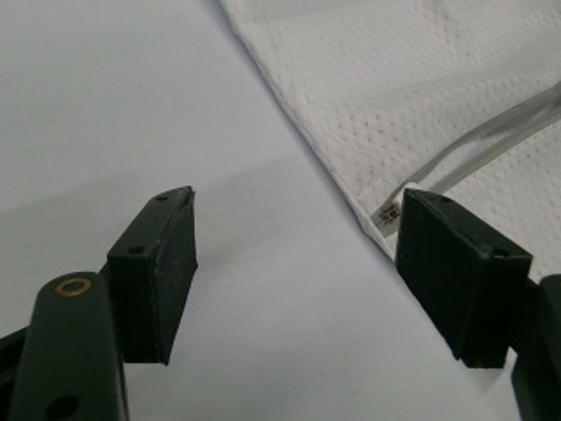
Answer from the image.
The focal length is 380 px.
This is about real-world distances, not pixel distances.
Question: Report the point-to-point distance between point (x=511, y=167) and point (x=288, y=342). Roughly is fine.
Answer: 0.16 m

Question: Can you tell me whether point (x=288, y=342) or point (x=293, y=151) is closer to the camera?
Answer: Point (x=288, y=342)

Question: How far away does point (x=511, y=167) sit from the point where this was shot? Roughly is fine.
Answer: 0.22 m

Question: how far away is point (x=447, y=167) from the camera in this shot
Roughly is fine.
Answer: 0.20 m

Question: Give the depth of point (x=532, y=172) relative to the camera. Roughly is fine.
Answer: 0.22 m

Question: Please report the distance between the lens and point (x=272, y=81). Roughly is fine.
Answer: 0.18 m

